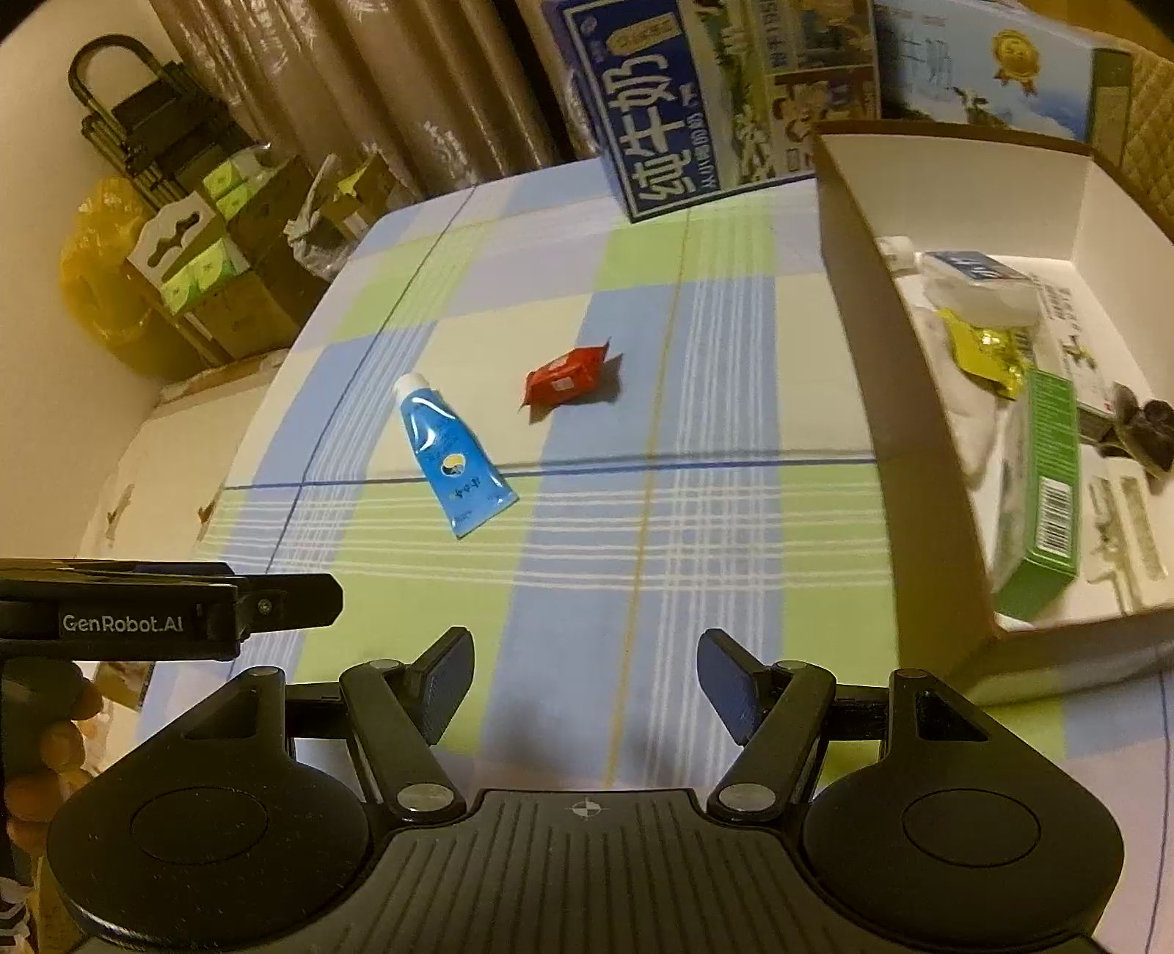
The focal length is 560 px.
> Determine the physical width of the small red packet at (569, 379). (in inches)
Just about 1.2 in.
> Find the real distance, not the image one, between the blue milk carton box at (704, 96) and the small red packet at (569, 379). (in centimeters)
About 28.2 cm apart.
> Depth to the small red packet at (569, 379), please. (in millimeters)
The depth is 345 mm.
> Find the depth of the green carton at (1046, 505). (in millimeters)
It's 175 mm away.
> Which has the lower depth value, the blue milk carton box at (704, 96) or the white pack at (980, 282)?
The nearer one is the white pack.
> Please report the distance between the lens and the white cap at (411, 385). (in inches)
I'd estimate 15.2 in.
